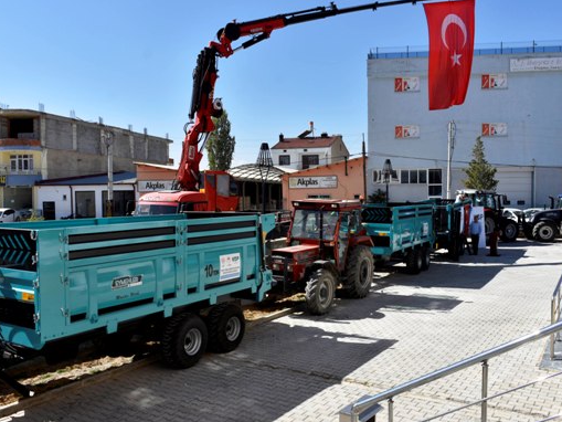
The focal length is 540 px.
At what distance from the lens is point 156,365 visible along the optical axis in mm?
7606

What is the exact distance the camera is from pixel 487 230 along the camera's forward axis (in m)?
24.4

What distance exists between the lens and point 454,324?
404 inches

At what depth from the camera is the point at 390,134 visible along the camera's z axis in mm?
42217

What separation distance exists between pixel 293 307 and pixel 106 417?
5889 mm

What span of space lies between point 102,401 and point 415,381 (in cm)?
443

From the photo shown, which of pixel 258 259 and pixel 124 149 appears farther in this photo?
pixel 124 149

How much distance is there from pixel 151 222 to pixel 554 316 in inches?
227

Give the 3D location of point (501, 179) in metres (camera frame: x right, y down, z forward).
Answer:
(16.77, -2.39, 41.12)

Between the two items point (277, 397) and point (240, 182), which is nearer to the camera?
point (277, 397)

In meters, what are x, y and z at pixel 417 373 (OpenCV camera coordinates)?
(1.88, 2.23, 7.37)

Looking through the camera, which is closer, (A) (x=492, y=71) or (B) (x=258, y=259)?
(B) (x=258, y=259)

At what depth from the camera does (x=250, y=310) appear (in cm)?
1126

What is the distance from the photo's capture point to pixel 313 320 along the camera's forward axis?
1044 centimetres

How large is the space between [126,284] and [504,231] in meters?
24.7

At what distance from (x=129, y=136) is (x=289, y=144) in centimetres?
1708

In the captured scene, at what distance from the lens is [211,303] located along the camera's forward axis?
311 inches

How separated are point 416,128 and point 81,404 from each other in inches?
1522

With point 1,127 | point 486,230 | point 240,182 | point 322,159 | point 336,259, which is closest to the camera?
point 336,259

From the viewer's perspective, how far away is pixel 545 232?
88.5ft

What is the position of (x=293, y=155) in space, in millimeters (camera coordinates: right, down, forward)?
(1289, -5962, 57483)

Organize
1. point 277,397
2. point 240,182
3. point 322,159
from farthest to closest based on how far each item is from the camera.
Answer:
point 322,159 → point 240,182 → point 277,397

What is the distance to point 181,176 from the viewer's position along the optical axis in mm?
15505
